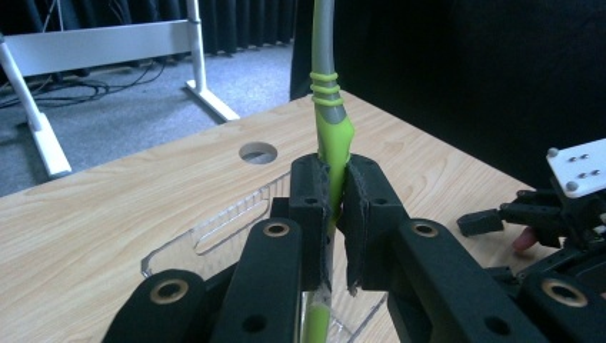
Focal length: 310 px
Need depth of the spot at pixel (95, 289) from the camera.
Options: 0.245 m | 0.419 m | 0.717 m | 1.226 m
0.245 m
does the green toothbrush near (332, 135) sit further than 0.2 m away from the lens
Options: No | Yes
No
Which one's nearer, the spot at pixel (146, 229) or the spot at pixel (155, 170)?
Options: the spot at pixel (146, 229) | the spot at pixel (155, 170)
the spot at pixel (146, 229)
Depth estimate for the spot at pixel (99, 285), please.
Options: 0.146 m | 0.248 m | 0.086 m | 0.051 m
0.248 m
Need to know the nearer one: the spot at pixel (296, 112) or the spot at pixel (207, 33).
Options: the spot at pixel (296, 112) | the spot at pixel (207, 33)
the spot at pixel (296, 112)
I need to know: is the spot at pixel (192, 196) over 0.7 m from the camera?
Options: Yes | No
No
